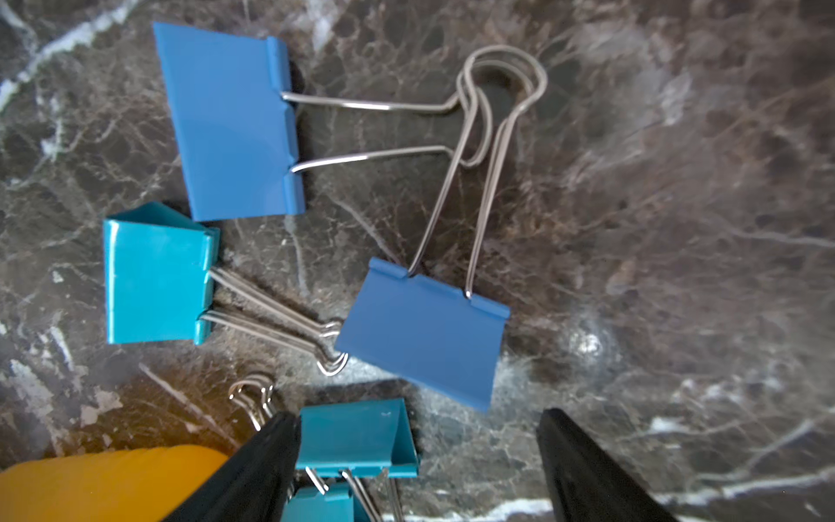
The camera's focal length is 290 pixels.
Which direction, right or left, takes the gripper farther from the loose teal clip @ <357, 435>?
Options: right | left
right
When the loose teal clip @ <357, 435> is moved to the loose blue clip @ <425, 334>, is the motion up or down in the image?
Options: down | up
up
